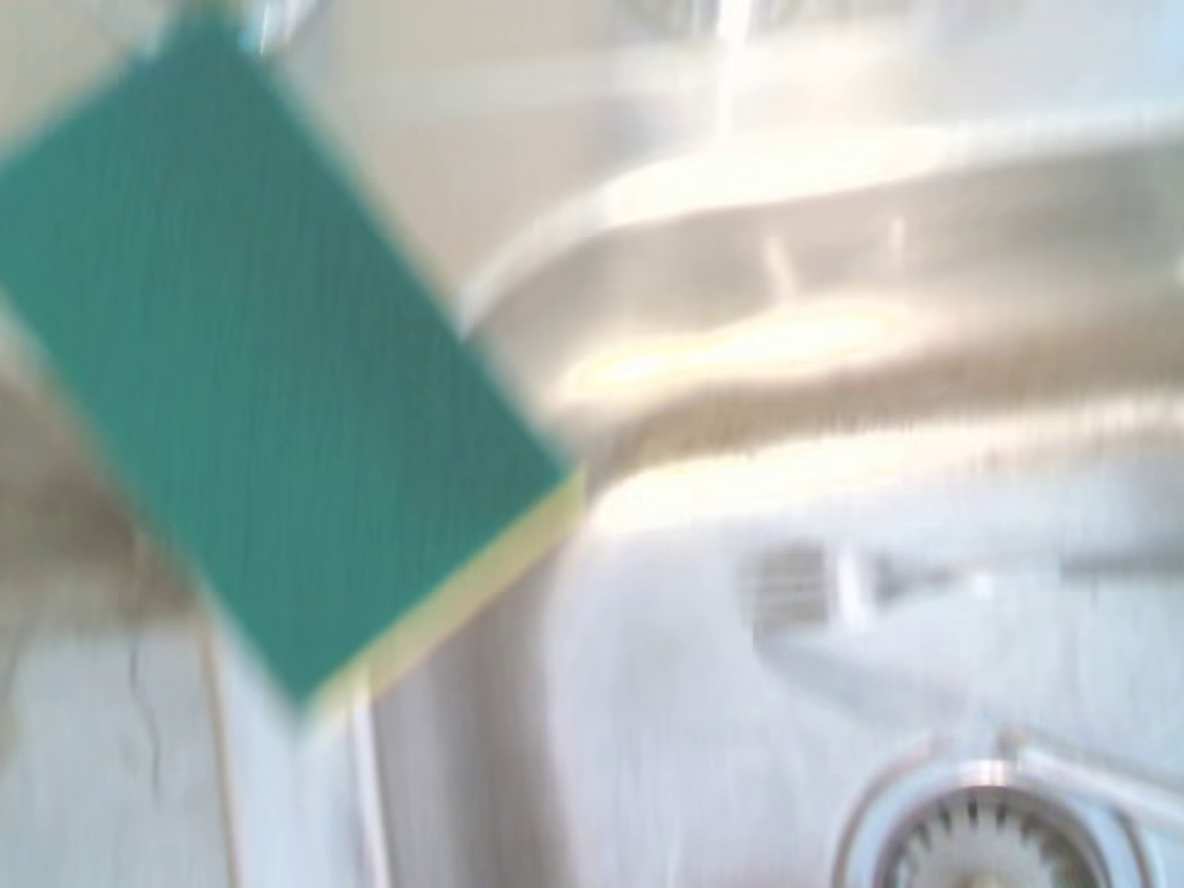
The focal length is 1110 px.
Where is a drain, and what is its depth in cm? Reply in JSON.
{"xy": [988, 837], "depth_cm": 39.6}
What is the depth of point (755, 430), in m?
0.407
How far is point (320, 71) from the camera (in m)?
0.412
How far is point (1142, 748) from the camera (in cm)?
40.5
